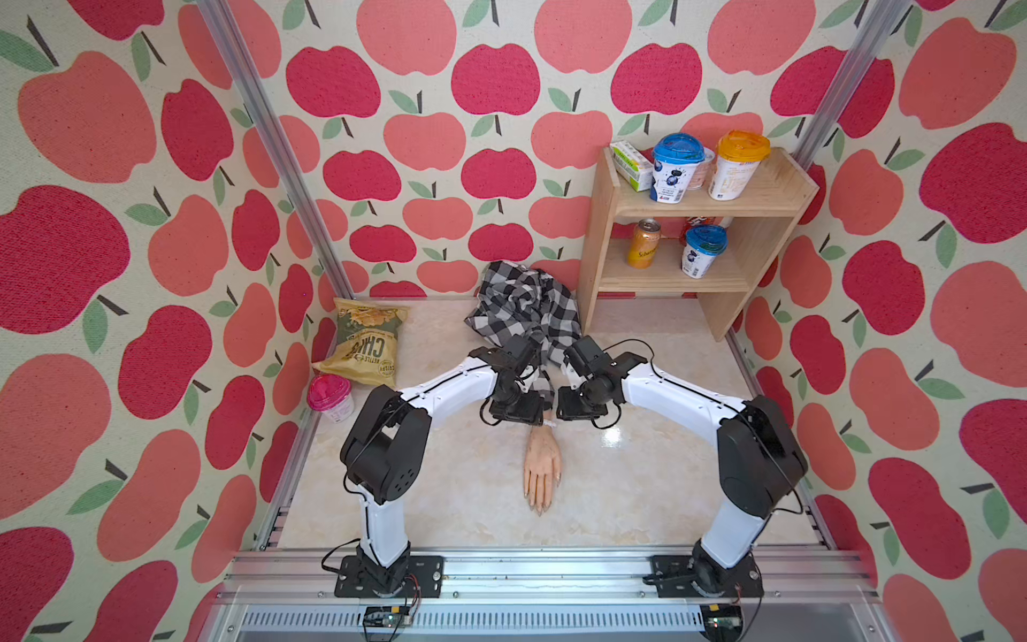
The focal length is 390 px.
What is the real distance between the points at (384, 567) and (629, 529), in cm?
48.6
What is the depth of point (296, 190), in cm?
95.6
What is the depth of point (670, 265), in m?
1.016
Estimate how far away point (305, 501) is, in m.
0.851
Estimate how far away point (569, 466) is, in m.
0.901
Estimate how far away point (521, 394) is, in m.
0.811
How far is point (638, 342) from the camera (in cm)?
78.4
